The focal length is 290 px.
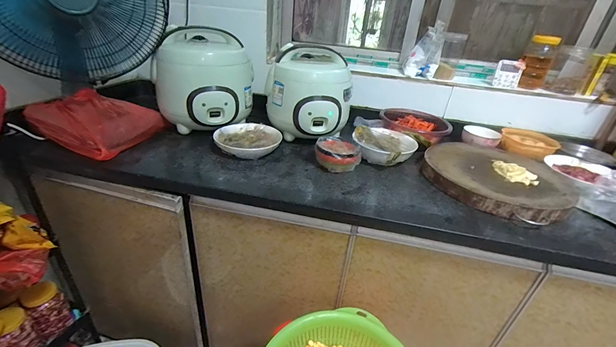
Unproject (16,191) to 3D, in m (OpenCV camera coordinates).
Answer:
(-0.798, 0.050, 0.794)

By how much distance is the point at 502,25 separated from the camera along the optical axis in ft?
3.524

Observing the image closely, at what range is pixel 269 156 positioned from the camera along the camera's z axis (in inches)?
31.18

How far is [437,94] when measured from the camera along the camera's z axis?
3.253ft

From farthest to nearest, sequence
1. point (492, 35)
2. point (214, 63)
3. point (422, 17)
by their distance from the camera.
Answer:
point (492, 35) > point (422, 17) > point (214, 63)

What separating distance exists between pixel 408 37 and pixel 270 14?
49.2 centimetres

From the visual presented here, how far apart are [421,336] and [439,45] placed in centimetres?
86.4

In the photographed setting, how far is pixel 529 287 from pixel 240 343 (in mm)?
942

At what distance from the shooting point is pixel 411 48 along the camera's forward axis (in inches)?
40.75

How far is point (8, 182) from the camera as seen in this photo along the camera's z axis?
77.6 centimetres

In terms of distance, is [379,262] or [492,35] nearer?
[379,262]

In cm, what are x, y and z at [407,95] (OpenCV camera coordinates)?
(34.7, -27.1, 101.4)

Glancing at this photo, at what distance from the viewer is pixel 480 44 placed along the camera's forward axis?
111.7 centimetres

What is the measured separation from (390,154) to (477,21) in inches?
29.46

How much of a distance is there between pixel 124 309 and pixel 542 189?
4.345 feet

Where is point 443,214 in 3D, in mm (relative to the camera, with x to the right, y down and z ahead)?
(289, 88, 620)

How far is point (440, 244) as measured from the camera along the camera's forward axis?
2.078ft

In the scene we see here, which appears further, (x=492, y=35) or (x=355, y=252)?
(x=492, y=35)

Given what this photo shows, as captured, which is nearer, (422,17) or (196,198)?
(196,198)

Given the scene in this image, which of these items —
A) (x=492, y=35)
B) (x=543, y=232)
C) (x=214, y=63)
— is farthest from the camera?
(x=492, y=35)

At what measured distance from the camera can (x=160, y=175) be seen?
70.3cm

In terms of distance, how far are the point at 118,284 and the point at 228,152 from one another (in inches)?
25.46

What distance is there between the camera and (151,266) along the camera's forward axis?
82.9 cm
